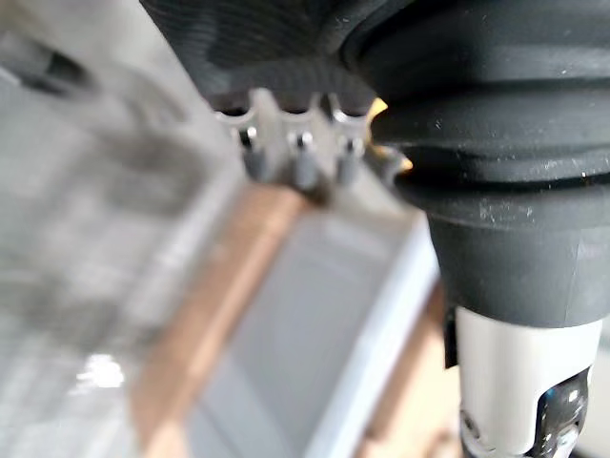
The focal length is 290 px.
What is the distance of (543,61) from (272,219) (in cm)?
45.7

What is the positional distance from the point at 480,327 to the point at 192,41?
114 millimetres

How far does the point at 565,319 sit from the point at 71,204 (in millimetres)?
615

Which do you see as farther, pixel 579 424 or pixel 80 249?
pixel 80 249

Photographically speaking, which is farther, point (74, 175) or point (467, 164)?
point (74, 175)

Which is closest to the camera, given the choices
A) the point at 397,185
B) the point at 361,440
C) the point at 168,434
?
the point at 397,185

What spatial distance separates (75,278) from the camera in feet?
1.650

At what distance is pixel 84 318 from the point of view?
52.5cm

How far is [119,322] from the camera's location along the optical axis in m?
0.568

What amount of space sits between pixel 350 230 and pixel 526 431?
28.5cm

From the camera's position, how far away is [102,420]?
58.9 centimetres

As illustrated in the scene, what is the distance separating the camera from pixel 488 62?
5.1 cm

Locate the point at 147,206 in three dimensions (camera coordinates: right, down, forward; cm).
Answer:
(-31.7, -5.7, 55.2)

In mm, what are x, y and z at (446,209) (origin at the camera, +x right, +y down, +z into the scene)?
(29, -6, 64)

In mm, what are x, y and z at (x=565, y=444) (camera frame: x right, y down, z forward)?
(88, 73, 100)

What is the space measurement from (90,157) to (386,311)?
519 mm

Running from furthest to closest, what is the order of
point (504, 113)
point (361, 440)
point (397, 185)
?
point (361, 440) > point (397, 185) > point (504, 113)

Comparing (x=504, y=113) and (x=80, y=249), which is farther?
(x=80, y=249)

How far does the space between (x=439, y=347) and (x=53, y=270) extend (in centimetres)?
59.3

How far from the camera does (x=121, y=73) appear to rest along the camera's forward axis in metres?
0.476

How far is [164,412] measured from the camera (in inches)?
18.12

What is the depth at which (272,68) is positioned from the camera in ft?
0.320

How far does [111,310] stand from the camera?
554 mm
